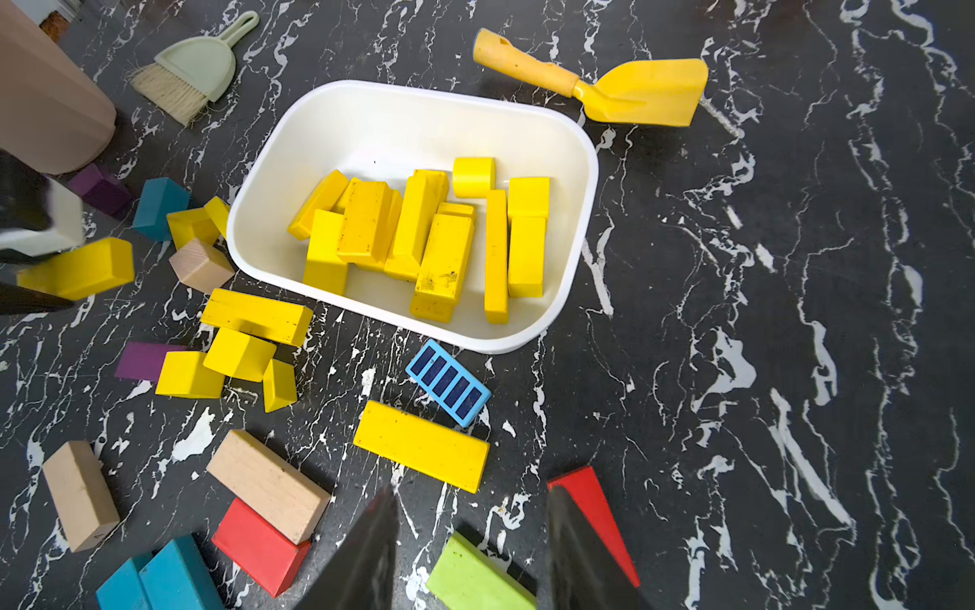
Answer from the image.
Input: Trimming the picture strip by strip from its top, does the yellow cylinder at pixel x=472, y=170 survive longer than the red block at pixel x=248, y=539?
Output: no
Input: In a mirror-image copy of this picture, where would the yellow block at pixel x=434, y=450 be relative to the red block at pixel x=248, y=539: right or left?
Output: left
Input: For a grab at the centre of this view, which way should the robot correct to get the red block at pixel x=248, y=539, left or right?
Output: left
